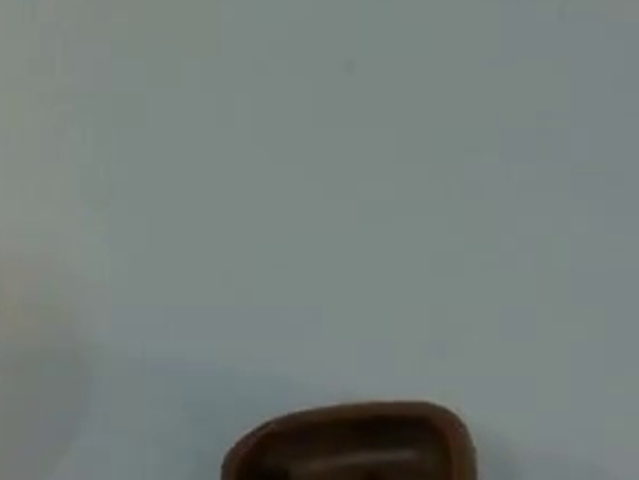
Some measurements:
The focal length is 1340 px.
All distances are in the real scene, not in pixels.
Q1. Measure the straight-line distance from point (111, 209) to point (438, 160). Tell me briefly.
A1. Best guess: 15.3 cm.

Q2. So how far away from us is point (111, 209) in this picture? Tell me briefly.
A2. Approximately 62.3 cm.

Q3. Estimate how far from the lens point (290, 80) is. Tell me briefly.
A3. 67.2 cm, roughly.

